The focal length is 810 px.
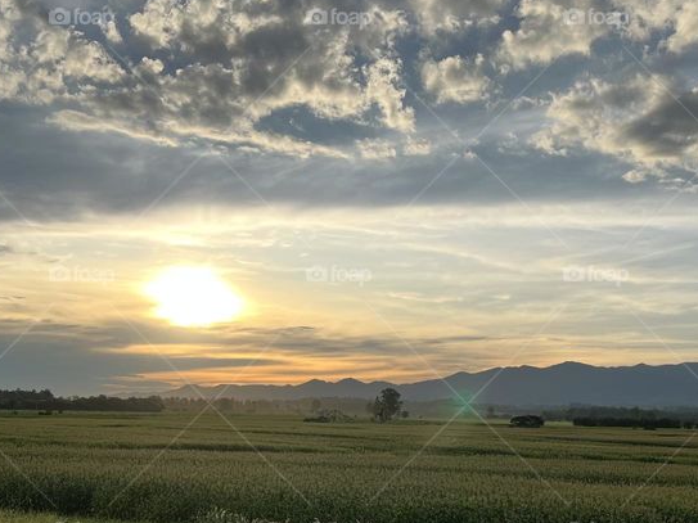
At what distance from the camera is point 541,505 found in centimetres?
2247

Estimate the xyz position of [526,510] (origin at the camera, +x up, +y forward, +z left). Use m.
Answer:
(-6.86, 21.80, -4.85)

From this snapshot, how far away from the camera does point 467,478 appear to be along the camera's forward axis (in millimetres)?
30161

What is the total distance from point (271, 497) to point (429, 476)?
9.05 m

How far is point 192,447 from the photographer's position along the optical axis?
46043 mm

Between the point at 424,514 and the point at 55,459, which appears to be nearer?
the point at 424,514

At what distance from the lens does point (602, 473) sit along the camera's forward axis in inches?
1361

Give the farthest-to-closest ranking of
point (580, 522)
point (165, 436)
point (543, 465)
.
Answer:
point (165, 436) → point (543, 465) → point (580, 522)

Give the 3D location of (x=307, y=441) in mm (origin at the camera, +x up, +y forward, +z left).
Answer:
(-12493, 54703, 2853)

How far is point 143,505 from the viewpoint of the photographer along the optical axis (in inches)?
935

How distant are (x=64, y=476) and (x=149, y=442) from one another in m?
22.1

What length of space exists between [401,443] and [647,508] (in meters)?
31.2

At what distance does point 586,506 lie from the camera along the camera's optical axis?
904 inches

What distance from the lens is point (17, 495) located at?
25.2m

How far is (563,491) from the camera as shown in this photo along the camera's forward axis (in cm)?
2610

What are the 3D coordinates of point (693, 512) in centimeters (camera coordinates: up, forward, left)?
(-758, 2417, -1035)

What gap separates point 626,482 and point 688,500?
6.55m

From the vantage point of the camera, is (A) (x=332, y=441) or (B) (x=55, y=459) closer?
(B) (x=55, y=459)

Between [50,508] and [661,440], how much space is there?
5420 centimetres

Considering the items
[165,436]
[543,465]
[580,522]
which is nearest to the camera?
[580,522]

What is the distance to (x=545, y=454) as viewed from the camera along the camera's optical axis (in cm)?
4615

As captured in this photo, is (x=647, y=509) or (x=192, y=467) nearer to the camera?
(x=647, y=509)

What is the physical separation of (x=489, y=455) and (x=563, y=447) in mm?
8511
